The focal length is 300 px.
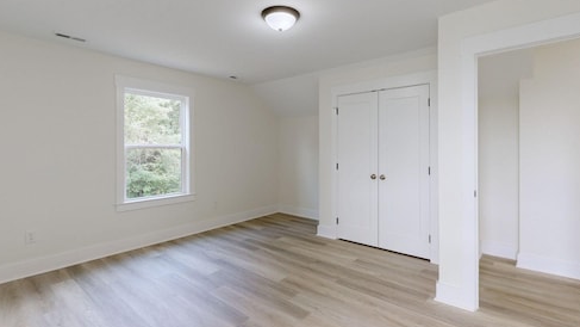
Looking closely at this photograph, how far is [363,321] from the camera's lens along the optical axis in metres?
2.21

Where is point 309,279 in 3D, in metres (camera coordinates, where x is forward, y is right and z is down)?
(2.89, 0.19, 1.10)

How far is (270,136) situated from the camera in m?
5.69

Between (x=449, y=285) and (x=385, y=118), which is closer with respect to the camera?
(x=449, y=285)

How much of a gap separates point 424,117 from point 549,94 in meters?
1.17

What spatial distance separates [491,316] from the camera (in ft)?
7.34

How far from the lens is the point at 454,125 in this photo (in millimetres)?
2355

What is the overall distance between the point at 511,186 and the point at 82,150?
483cm

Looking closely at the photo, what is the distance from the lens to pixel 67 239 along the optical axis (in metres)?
3.27

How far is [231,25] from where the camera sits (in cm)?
261

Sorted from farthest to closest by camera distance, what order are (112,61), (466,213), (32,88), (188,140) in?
(188,140)
(112,61)
(32,88)
(466,213)

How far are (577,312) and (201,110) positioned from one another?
4.58 meters

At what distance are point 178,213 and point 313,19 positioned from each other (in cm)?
318

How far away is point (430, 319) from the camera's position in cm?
222

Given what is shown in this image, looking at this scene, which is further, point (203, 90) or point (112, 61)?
point (203, 90)

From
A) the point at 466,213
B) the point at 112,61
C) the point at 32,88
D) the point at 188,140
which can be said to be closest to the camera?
the point at 466,213

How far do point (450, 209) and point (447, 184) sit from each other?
0.20 m

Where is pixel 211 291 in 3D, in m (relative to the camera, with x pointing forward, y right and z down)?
(2.67, -0.69, 1.12)

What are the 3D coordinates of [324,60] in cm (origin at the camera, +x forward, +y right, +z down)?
(365, 44, -130)

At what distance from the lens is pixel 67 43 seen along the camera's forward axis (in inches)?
121

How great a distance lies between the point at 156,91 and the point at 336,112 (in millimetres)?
2439

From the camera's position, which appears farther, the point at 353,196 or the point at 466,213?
the point at 353,196

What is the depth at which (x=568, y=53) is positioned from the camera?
2.80 metres
